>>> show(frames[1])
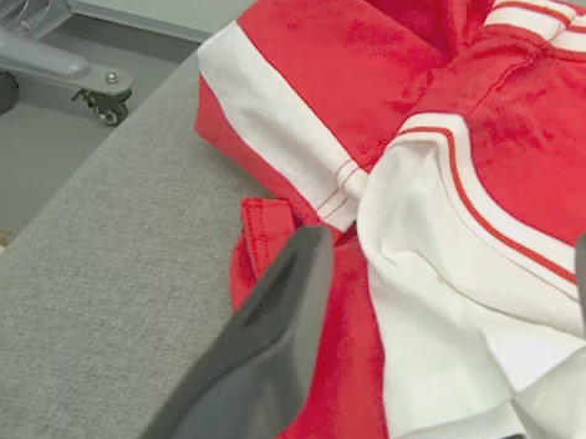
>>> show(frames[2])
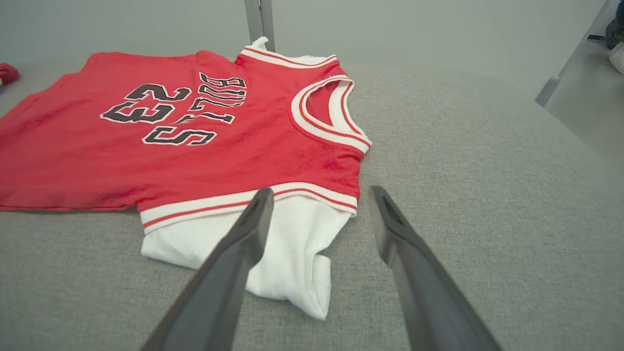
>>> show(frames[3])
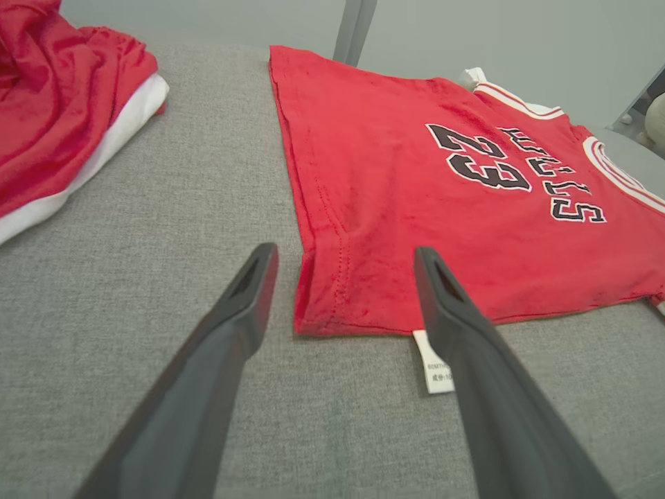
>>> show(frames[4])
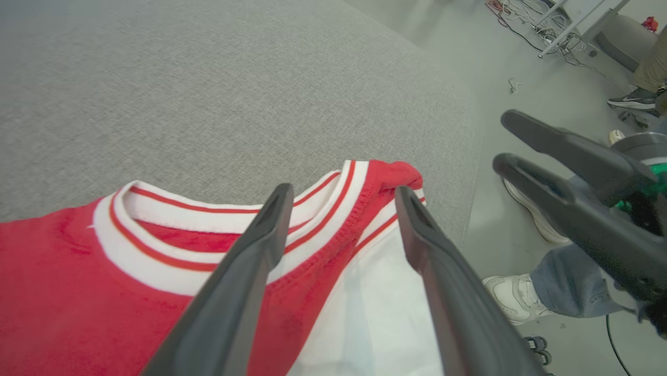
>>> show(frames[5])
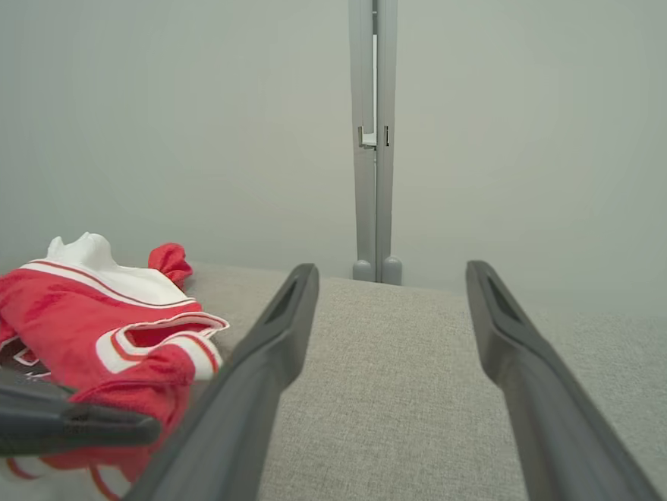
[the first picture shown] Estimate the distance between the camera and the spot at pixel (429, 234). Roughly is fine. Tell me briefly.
I'd say 205 millimeters.

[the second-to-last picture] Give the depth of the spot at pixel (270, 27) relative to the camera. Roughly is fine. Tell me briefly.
Estimated at 276 millimeters.

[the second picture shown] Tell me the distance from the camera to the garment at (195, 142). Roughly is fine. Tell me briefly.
It's about 226 millimeters away.

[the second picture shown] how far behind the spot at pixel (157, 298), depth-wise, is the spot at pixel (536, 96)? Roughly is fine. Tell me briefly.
Estimated 641 millimeters.

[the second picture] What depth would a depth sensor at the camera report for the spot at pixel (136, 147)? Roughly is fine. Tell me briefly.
221 millimeters or so.

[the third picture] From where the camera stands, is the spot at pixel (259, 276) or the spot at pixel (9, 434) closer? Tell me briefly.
Should be the spot at pixel (259, 276).

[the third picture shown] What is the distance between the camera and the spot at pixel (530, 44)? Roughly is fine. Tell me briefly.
Looks like 763 millimeters.

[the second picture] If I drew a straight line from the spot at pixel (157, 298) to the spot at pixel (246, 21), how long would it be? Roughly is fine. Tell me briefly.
Somewhere around 706 millimeters.

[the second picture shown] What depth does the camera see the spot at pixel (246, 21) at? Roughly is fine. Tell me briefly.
Estimated at 648 millimeters.

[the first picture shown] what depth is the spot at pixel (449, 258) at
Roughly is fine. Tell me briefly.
About 204 millimeters from the camera.

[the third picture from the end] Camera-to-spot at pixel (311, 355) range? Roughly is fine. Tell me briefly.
The spot at pixel (311, 355) sits about 157 millimeters away.

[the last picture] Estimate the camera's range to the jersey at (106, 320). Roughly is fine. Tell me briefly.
Roughly 282 millimeters.

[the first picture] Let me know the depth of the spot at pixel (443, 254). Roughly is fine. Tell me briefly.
Close to 204 millimeters.

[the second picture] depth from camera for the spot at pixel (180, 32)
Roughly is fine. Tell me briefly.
I'd estimate 664 millimeters.

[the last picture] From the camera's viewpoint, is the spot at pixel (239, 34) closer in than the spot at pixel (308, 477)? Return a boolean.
false

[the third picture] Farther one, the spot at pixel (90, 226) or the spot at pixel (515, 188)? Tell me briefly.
Looks like the spot at pixel (515, 188).

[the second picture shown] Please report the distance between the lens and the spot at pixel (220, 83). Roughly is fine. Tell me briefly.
I'd estimate 310 millimeters.

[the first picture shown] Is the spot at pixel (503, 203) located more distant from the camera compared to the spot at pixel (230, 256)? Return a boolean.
false

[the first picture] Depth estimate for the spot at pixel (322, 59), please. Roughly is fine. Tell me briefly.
Roughly 265 millimeters.

